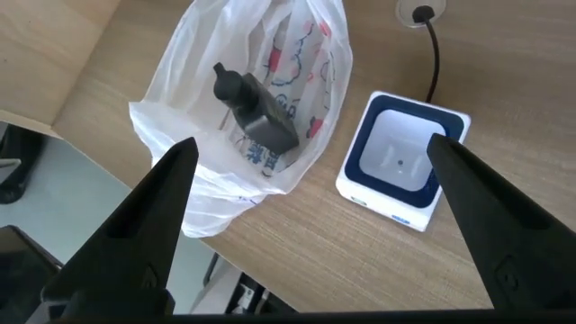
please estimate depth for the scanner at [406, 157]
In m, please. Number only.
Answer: 0.277
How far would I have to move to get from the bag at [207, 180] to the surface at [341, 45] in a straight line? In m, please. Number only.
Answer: 0.228
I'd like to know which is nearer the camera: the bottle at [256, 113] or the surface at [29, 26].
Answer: bottle at [256, 113]
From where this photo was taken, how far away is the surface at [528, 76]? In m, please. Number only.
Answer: 0.319
